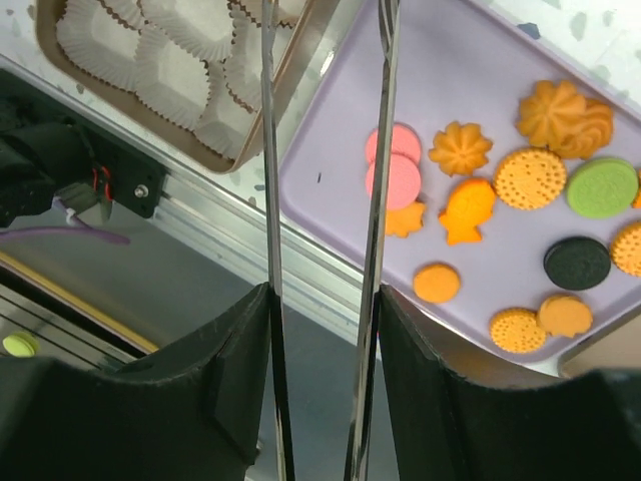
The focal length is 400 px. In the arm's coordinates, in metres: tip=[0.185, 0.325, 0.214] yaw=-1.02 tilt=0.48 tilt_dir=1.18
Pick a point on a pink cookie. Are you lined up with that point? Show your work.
Pink cookie: at (404, 190)
Spot straight below the gripper: (397, 161)
Gap right in the picture: about 0.007 m
Gap up in the picture: about -0.022 m
Picture right, in the arm's axes = (cos(yaw), sin(yaw)) = (cos(-1.02), sin(-1.02)) = (0.523, -0.852)
Picture up, in the arm's axes = (-sin(yaw), cos(yaw)) = (0.852, 0.523)
Move = gap right * picture right + gap up * picture up = 0.007 * (0.523, -0.852) + (-0.022) * (0.852, 0.523) = (-0.015, -0.017) m
Target = tip + move = (0.185, 0.325) + (-0.015, -0.017) = (0.170, 0.308) m
Distance to move = sqrt((-0.015)^2 + (-0.017)^2) = 0.023 m
Lined up (within 0.02 m)? 0.023 >= 0.02, so no
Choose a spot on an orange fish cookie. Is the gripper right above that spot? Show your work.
Orange fish cookie: at (471, 202)
Spot straight below the gripper: (397, 161)
Gap right in the picture: about 0.059 m
Gap up in the picture: about -0.028 m
Picture right, in the arm's axes = (cos(yaw), sin(yaw)) = (cos(-1.02), sin(-1.02)) = (0.523, -0.852)
Picture up, in the arm's axes = (-sin(yaw), cos(yaw)) = (0.852, 0.523)
Move = gap right * picture right + gap up * picture up = 0.059 * (0.523, -0.852) + (-0.028) * (0.852, 0.523) = (0.007, -0.065) m
Target = tip + move = (0.185, 0.325) + (0.007, -0.065) = (0.192, 0.260) m
Distance to move = sqrt(0.007^2 + (-0.065)^2) = 0.065 m
Lined up (within 0.02 m)? 0.065 >= 0.02, so no
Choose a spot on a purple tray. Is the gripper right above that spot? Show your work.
Purple tray: at (468, 65)
Spot straight below the gripper: (397, 161)
Gap right in the picture: about 0.042 m
Gap up in the picture: about 0.069 m
Picture right, in the arm's axes = (cos(yaw), sin(yaw)) = (cos(-1.02), sin(-1.02)) = (0.523, -0.852)
Picture up, in the arm's axes = (-sin(yaw), cos(yaw)) = (0.852, 0.523)
Move = gap right * picture right + gap up * picture up = 0.042 * (0.523, -0.852) + 0.069 * (0.852, 0.523) = (0.081, 0.000) m
Target = tip + move = (0.185, 0.325) + (0.081, 0.000) = (0.266, 0.325) m
Distance to move = sqrt(0.081^2 + 0.000^2) = 0.081 m
Lined up (within 0.02 m)? 0.081 >= 0.02, so no
